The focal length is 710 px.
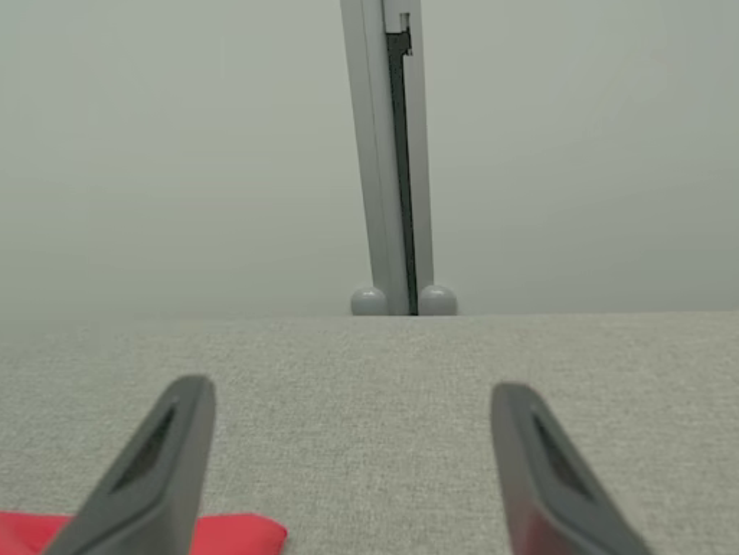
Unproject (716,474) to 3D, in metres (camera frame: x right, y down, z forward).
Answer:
(0.139, 0.079, 0.274)

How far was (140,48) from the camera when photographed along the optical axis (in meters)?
0.666

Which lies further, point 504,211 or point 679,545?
point 504,211

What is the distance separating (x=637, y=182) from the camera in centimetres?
64.4

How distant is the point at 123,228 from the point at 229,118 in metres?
0.175

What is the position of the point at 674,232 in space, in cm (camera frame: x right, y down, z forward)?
(28.1, -4.1, 65.7)

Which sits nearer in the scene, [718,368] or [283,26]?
[718,368]

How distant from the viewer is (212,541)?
234mm

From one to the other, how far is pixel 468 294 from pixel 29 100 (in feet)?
1.562

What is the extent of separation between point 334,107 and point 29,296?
1.407 ft

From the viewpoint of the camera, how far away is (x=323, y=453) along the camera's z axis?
0.305m

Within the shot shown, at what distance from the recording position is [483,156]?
65.9 cm

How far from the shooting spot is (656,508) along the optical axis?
259 mm

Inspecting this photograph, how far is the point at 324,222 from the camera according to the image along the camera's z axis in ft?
2.335

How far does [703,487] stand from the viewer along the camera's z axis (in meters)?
0.267

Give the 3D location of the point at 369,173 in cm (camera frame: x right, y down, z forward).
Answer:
(-0.1, -9.8, 68.6)

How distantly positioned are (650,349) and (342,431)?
0.567 ft

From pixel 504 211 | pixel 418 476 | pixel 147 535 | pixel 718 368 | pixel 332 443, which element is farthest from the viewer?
pixel 504 211

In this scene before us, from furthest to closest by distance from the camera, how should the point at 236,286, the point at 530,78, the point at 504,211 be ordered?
the point at 236,286 > the point at 504,211 > the point at 530,78

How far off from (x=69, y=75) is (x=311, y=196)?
256 millimetres

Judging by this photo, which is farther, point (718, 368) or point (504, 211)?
point (504, 211)

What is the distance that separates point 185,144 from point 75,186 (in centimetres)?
13.6

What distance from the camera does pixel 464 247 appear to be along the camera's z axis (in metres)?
0.702
